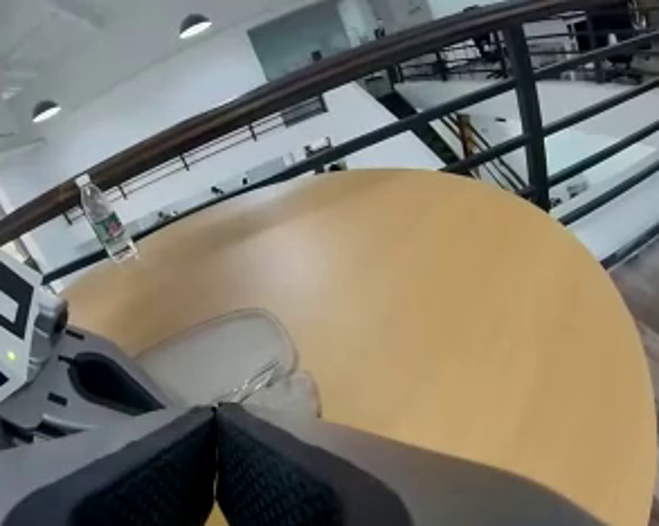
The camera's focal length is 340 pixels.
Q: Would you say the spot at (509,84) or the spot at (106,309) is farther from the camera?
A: spot at (509,84)
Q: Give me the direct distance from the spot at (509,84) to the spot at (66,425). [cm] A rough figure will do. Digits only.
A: 121
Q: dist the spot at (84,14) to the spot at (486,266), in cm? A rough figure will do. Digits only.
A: 567
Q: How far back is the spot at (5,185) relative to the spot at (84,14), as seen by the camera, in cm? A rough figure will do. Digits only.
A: 92
